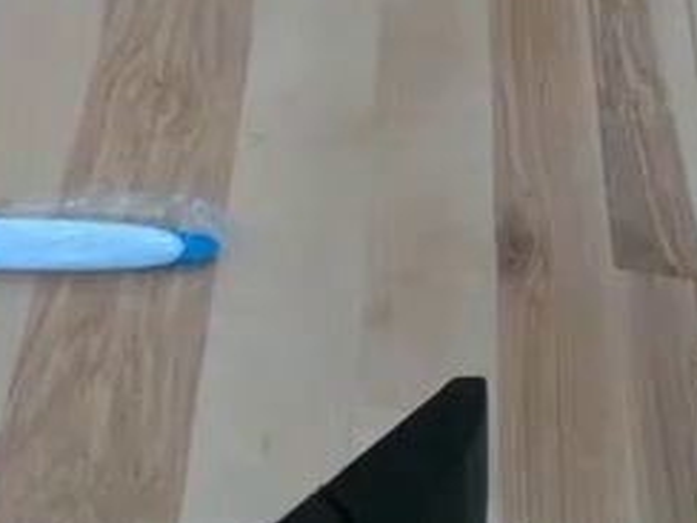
From where the picture was taken, the surface at (692, 181) is about 13 inches away.
The vector from the surface at (455, 361) to the surface at (692, 181) has a length of 5 inches.
Relative to the camera, the surface at (229, 347) is deeper than the surface at (467, 418) by 7 inches.
The real-world distance between the surface at (641, 64) and the surface at (92, 232) is approximately 9 inches.
